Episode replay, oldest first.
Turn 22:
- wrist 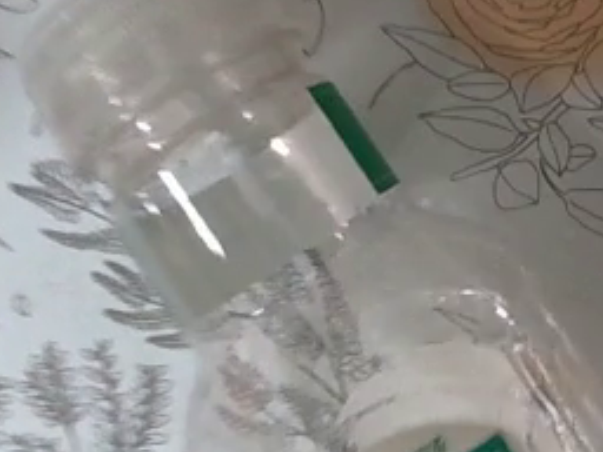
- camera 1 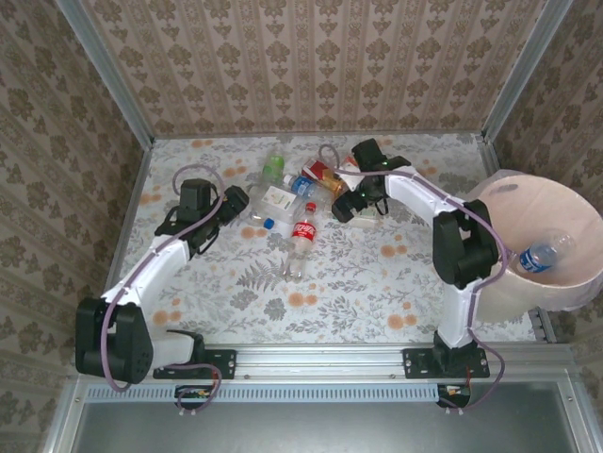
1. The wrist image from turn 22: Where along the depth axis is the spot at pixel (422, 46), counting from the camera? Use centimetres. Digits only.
16.5
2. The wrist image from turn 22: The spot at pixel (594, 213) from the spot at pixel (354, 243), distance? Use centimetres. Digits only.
4.4
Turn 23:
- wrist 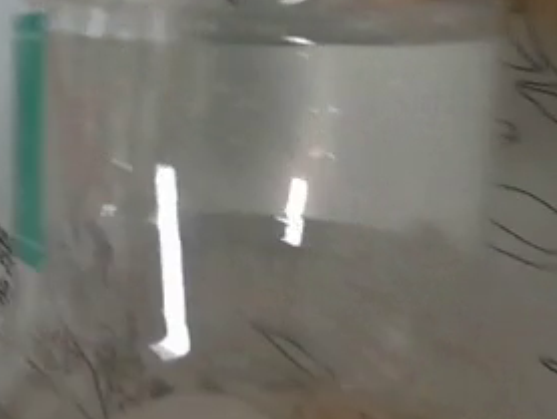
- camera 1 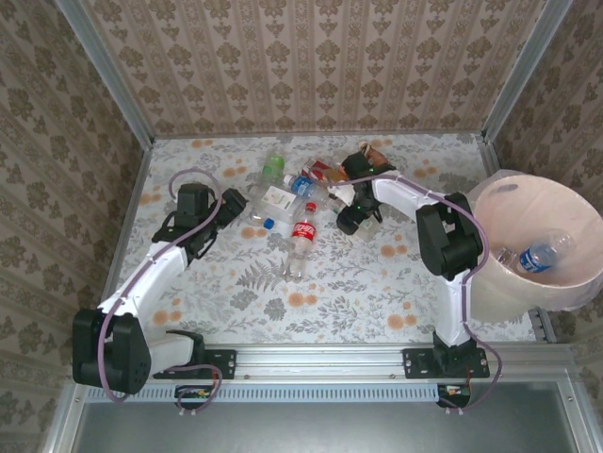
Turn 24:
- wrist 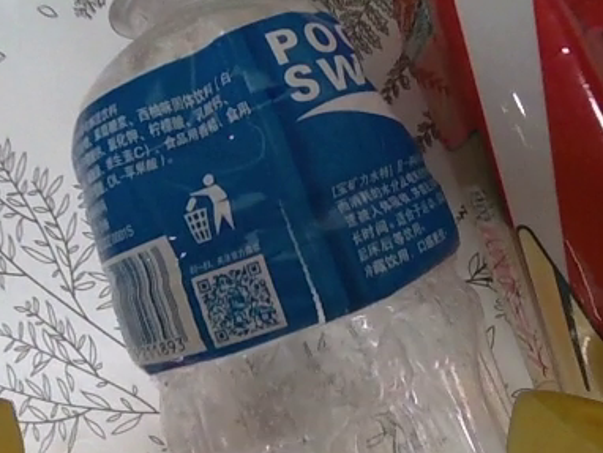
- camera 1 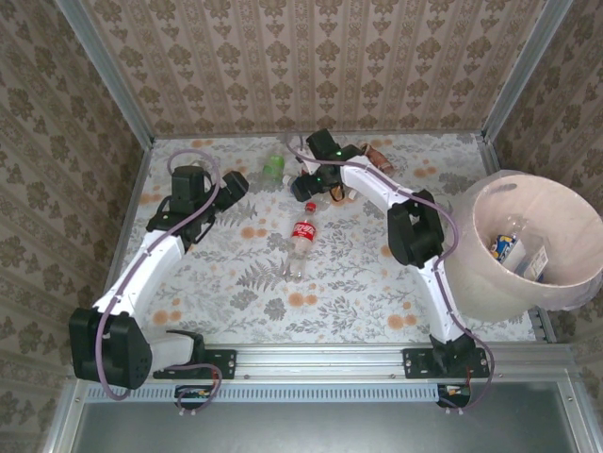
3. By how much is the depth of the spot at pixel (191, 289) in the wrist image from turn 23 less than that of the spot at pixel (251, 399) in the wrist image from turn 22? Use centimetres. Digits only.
7.9
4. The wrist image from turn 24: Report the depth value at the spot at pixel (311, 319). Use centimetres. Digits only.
9.2
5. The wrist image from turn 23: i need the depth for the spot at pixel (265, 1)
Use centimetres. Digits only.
9.2
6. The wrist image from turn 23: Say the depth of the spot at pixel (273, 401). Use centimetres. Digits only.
10.2
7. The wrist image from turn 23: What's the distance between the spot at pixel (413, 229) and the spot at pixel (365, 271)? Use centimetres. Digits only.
0.8
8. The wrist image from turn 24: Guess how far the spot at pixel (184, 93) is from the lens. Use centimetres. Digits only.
9.4
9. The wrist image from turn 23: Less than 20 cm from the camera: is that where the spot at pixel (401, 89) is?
Yep.
